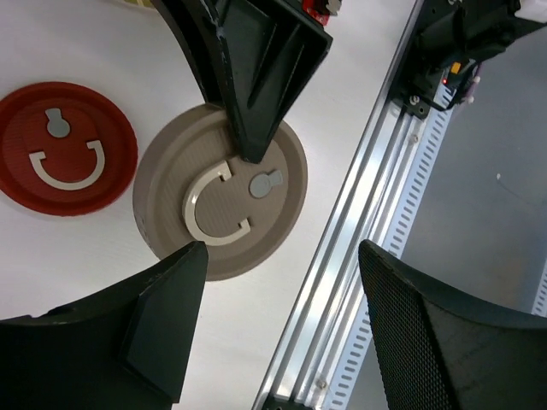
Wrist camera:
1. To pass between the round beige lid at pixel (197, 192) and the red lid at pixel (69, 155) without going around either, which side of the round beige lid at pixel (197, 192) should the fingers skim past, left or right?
left
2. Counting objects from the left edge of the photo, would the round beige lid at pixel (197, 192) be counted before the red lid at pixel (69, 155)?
no
